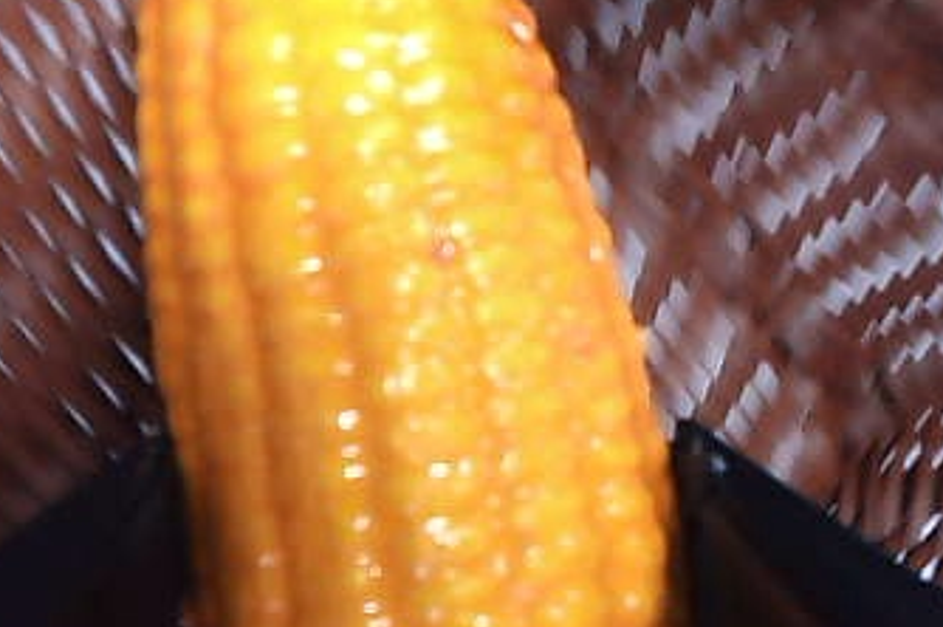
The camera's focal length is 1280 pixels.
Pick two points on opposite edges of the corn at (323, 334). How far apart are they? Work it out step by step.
True size ≈ 5.8 cm
Opposite edges: (157, 352), (626, 302)
Size in pixels = √((626 − 157)² + (352 − 302)²) = 472 px
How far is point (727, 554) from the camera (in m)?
0.133
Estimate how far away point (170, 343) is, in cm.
15.5
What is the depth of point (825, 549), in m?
0.124
